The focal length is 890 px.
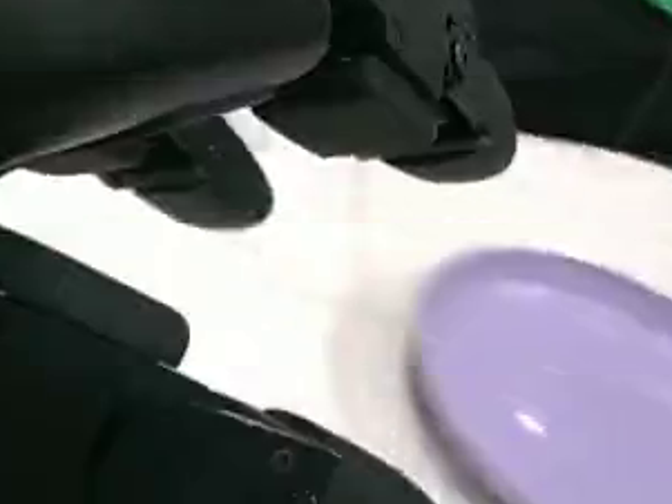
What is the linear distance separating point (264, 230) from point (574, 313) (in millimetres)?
161

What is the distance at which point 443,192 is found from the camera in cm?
53.0

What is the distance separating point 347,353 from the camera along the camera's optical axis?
0.38 meters

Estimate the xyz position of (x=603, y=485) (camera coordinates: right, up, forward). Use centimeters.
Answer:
(11.1, -9.8, 36.0)

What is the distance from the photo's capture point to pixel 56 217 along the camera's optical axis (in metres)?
0.39

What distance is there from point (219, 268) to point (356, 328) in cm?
6.7

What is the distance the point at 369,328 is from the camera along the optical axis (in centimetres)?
40.0

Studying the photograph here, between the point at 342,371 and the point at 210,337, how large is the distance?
0.06 m

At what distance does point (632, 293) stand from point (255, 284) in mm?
197

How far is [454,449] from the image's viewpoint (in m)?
0.35

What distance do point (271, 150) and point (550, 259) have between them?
168 millimetres

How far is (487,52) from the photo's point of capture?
0.82m

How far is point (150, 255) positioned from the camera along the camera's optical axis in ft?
1.29

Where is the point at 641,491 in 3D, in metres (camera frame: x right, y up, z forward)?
(0.129, -0.102, 0.364)

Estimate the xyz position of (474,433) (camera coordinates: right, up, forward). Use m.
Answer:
(0.056, -0.074, 0.355)

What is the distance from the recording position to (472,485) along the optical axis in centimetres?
33.9

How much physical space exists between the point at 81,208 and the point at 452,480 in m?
0.20

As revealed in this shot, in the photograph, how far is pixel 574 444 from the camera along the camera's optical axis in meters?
0.38
